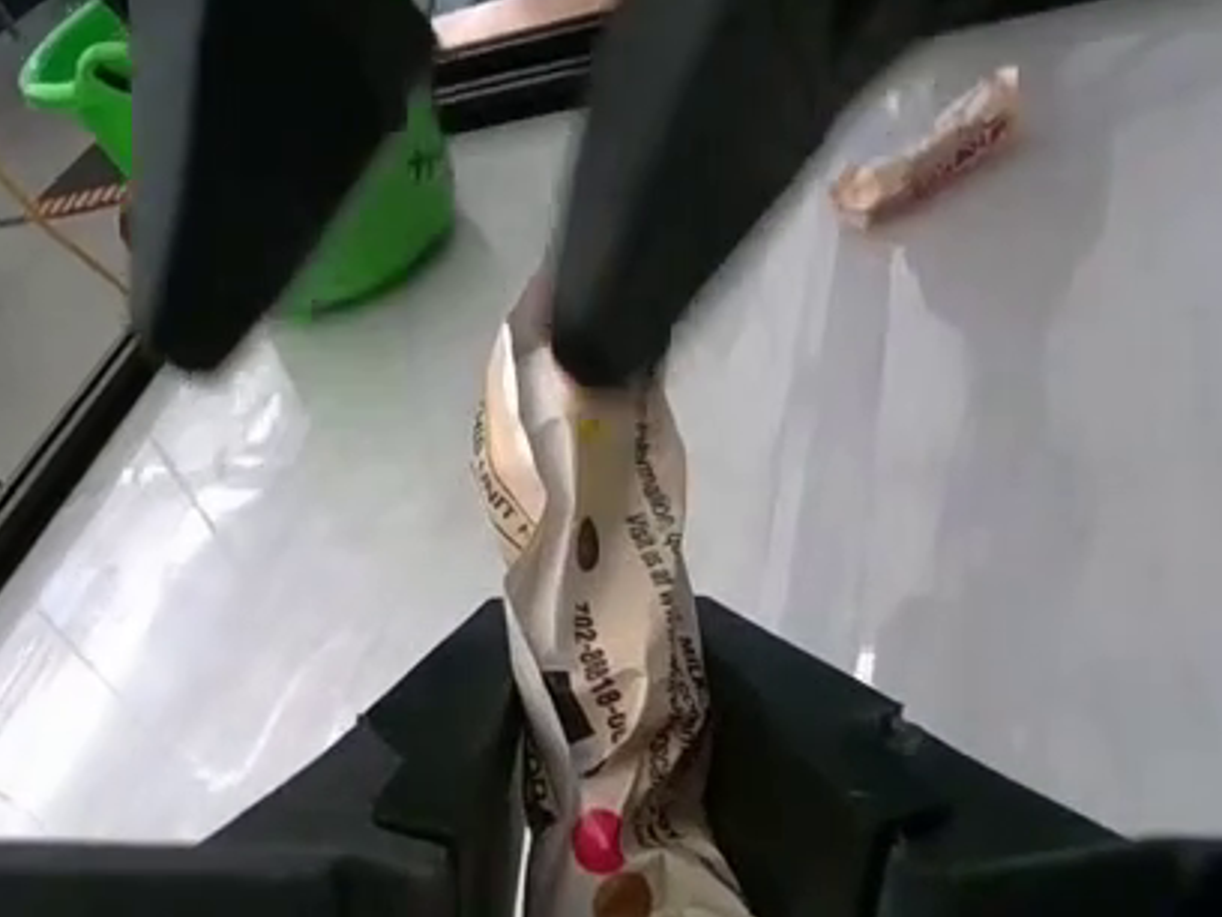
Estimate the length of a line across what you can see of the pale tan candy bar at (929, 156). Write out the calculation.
True span ≈ 7.2 cm
Edge pixels: (842, 215), (1017, 98)
Span in the image = √((1017 − 842)² + (215 − 98)²) = 211 px
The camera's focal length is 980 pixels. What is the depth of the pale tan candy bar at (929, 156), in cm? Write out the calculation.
Depth = focal length × true span / span in the image = 980 × 7.2 / 211 = 33.4 cm
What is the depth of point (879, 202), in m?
0.336
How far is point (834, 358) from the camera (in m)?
0.306
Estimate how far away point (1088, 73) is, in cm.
35.3
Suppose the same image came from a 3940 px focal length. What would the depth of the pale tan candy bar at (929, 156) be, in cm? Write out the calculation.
Depth = focal length × true span / span in the image = 3940 × 7.2 / 211 = 134.4 cm
